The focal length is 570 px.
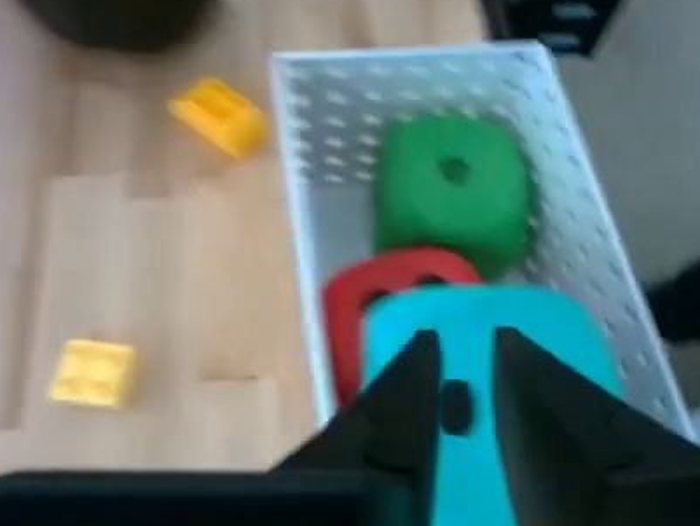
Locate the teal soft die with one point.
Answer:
(482, 422)

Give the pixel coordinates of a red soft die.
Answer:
[386, 283]

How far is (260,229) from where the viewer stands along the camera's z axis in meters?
0.37

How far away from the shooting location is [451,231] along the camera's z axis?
0.929 feet

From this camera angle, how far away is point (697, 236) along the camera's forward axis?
1330 millimetres

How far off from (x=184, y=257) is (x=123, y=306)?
0.144ft

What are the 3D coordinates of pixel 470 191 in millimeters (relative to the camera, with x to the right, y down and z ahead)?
(64, -38, 294)

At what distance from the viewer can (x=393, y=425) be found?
2.67 inches

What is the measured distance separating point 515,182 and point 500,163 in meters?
0.01

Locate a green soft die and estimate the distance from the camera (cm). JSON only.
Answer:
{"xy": [451, 186], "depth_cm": 29.6}

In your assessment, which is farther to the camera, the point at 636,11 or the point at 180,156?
the point at 636,11

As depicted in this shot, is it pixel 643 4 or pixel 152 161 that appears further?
pixel 643 4

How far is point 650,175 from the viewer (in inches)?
55.12

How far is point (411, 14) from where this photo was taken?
1.507 ft

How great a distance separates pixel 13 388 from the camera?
1.061ft

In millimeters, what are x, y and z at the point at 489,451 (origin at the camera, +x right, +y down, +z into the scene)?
(40, 54, 160)

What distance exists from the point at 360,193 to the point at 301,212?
0.469ft

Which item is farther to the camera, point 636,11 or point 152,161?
point 636,11

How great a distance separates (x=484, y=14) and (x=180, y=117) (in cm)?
26.4

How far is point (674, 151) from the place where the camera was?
143.9cm

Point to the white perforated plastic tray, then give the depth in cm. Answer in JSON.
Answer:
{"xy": [604, 247], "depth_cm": 25.0}
